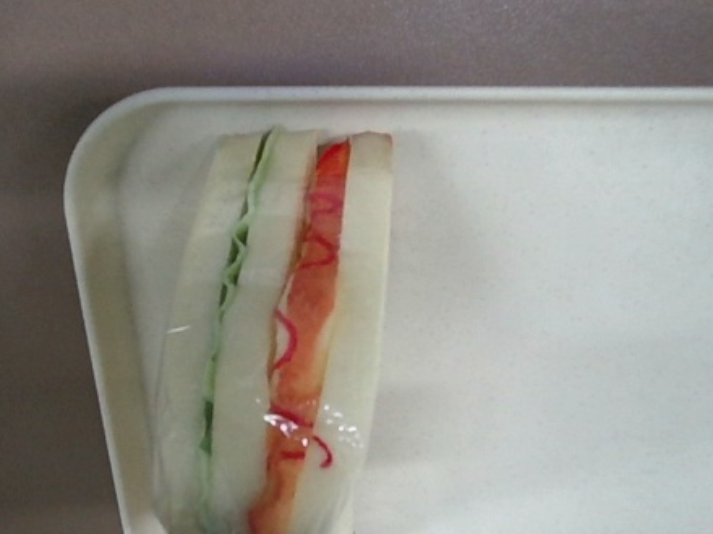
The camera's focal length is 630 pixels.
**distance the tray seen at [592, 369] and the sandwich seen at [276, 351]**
The distance separating the tray seen at [592, 369] and the sandwich seen at [276, 351] is roughly 13.2 centimetres.

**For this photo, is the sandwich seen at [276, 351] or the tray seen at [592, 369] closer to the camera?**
Looking at the sandwich seen at [276, 351] and the tray seen at [592, 369], what sits nearer the lens is the sandwich.

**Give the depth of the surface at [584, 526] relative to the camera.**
The surface at [584, 526] sits 23.4 centimetres from the camera.

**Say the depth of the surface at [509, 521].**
Looking through the camera, the surface at [509, 521] is about 23.2 centimetres away.

